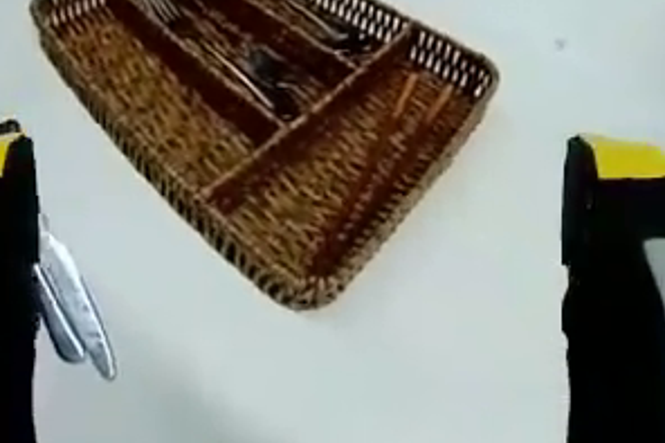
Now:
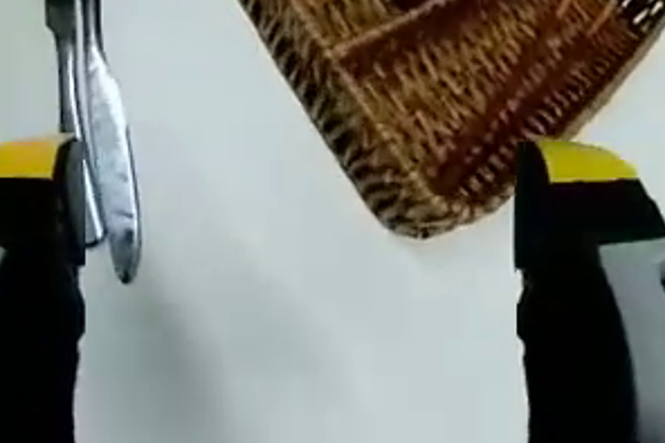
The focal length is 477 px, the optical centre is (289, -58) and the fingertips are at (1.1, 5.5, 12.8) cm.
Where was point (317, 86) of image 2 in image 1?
[201, 219]
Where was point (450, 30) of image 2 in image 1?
[300, 154]
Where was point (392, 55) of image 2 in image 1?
[257, 184]
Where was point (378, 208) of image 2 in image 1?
[272, 293]
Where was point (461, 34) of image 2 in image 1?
[312, 155]
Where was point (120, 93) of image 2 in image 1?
[68, 252]
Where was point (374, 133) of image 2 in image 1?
[241, 243]
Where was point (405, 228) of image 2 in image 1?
[297, 304]
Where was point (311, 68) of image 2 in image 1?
[191, 208]
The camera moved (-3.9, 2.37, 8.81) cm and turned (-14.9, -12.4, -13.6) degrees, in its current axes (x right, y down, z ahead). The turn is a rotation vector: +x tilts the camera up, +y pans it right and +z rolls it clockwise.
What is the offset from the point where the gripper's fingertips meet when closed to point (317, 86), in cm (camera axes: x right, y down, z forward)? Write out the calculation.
In image 1: (201, 219)
Lens distortion: too large to triangulate
Estimated depth ≈ 21.5 cm
Right of the camera ≈ 1.3 cm
Down from the camera ≈ 6.7 cm
Offset = (right, down, depth) − fingertips = (1.3, 6.7, 21.5) − (1.1, 5.5, 12.8) = (0.2, 1.2, 8.7) cm
Between the fingers? no
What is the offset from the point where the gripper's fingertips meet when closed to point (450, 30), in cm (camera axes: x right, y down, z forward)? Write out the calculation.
In image 1: (300, 154)
Lens distortion: too large to triangulate
Estimated depth ≈ 27.0 cm
Right of the camera ≈ 9.6 cm
Down from the camera ≈ 5.2 cm
Offset = (right, down, depth) − fingertips = (9.6, 5.2, 27.0) − (1.1, 5.5, 12.8) = (8.5, -0.3, 14.2) cm
Between the fingers? no
